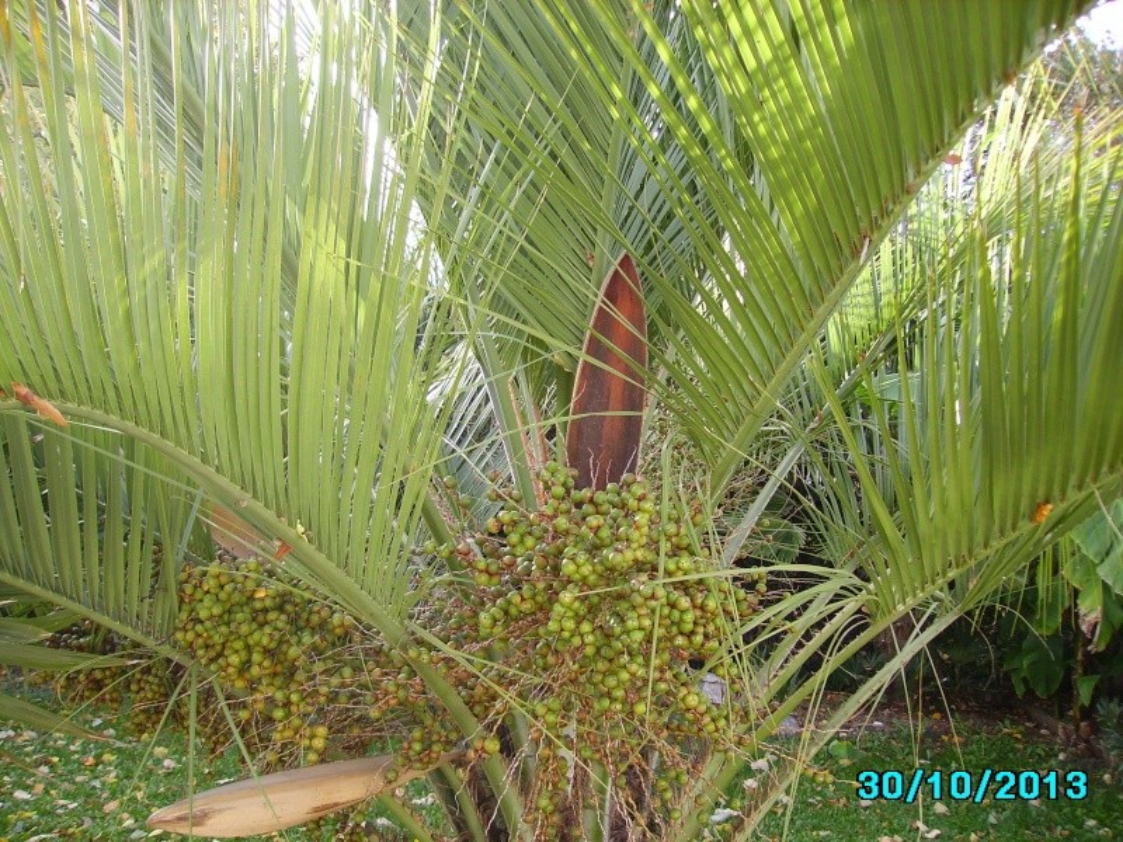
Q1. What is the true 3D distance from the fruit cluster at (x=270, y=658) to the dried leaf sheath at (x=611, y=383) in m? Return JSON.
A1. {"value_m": 0.77}

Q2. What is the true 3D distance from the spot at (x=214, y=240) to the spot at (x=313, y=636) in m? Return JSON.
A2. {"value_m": 0.77}

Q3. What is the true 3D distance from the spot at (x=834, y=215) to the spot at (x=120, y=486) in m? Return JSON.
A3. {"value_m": 1.40}

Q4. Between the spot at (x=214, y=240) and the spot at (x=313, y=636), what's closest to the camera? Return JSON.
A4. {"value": "spot at (x=214, y=240)"}

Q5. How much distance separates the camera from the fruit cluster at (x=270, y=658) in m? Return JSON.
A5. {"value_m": 2.57}

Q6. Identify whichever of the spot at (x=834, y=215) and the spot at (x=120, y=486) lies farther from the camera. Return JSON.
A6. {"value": "spot at (x=120, y=486)"}

